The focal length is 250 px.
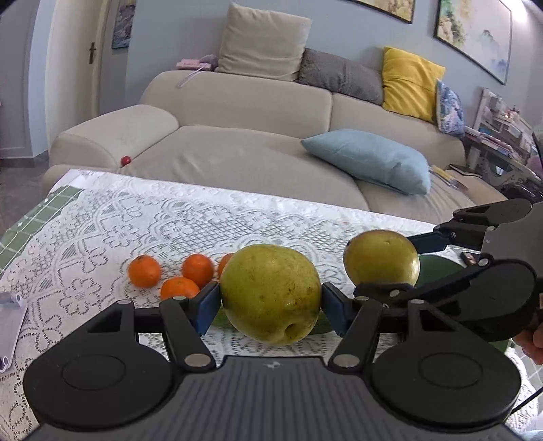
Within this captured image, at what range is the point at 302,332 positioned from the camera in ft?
0.417

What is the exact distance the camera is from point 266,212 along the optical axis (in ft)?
1.670

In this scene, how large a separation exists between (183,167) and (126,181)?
16.9 centimetres

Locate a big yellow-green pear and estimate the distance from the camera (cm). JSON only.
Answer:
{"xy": [270, 292], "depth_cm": 12.1}

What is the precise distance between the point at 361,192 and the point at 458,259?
1.221 ft

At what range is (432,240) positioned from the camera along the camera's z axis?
0.186m

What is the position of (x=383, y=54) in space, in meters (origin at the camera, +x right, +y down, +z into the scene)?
(0.658, -1.020, 1.142)

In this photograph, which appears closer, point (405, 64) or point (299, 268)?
point (299, 268)

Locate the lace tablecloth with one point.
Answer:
(102, 230)

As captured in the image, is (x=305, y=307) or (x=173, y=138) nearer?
(x=305, y=307)

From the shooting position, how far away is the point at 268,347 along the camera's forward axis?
26.0 centimetres

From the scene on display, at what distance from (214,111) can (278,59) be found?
43.6 cm

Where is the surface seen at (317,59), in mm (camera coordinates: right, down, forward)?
(238, -895, 1126)

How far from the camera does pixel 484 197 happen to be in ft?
3.103

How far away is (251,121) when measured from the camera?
3.772ft

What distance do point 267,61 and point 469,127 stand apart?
1.501 m

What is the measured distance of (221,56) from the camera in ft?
3.605

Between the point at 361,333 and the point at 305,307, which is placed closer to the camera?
the point at 361,333

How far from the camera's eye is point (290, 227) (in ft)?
1.565
